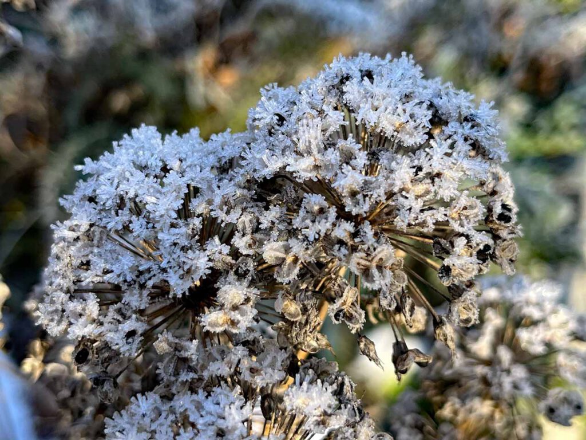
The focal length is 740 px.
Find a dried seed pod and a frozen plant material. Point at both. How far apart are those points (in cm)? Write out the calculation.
Dried seed pod: pixel (445, 334), depth ≈ 13.8 cm
Frozen plant material: pixel (381, 192), depth ≈ 12.4 cm
Gap across the image ≈ 2.9 cm
Depth gap = 13.8 − 12.4 = 1.4 cm
Distance = √(gap across the image² + depth gap²) = √(2.9² + 1.4²) = 3.2 cm
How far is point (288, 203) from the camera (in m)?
0.13
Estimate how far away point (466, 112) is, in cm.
13.3
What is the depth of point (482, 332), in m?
0.18
